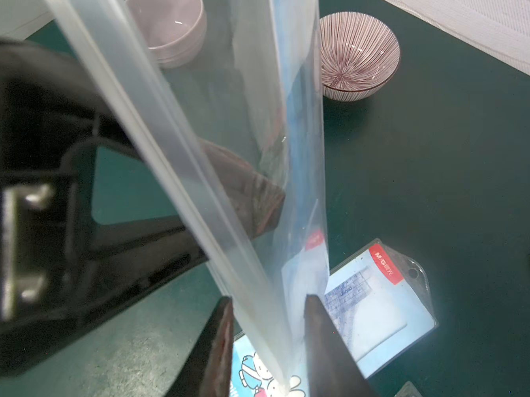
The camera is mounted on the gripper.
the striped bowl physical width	95 mm
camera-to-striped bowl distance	348 mm
